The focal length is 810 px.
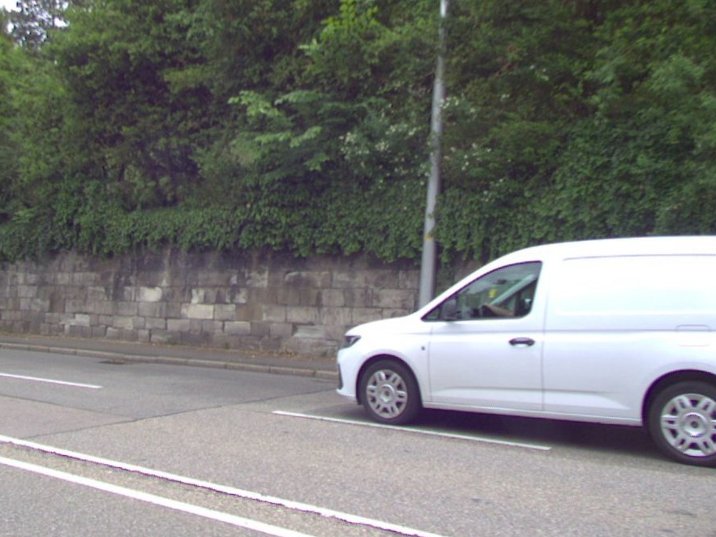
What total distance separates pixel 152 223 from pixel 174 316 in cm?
206

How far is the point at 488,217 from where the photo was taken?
12153mm

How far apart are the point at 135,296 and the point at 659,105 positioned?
10.5 m

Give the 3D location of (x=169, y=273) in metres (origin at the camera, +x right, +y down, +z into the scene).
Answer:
(-3.85, 0.11, 16.21)

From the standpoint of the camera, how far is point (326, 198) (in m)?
14.0

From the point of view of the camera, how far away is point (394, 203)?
514 inches

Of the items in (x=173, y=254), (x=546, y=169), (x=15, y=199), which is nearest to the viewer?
(x=546, y=169)

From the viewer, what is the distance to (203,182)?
17.4 m

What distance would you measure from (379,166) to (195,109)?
470cm

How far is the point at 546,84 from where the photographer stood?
11.8 m

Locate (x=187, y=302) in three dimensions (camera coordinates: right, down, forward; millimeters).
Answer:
(-3404, 660, 15865)

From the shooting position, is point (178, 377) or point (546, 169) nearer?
point (546, 169)

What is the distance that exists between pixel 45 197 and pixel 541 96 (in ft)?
40.1

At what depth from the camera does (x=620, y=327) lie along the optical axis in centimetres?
712

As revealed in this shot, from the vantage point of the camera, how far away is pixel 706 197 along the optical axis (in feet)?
35.6

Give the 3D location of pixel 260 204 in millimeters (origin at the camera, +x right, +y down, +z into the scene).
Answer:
(-1764, -1122, 14511)

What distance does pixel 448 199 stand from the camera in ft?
43.4

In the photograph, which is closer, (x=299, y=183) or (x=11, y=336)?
(x=299, y=183)

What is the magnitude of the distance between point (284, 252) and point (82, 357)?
17.8 ft

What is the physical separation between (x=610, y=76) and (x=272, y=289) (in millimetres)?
6687

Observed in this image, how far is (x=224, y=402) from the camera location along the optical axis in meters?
11.0

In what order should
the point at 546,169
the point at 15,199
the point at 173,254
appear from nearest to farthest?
the point at 546,169 < the point at 173,254 < the point at 15,199

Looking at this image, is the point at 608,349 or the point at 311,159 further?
the point at 311,159
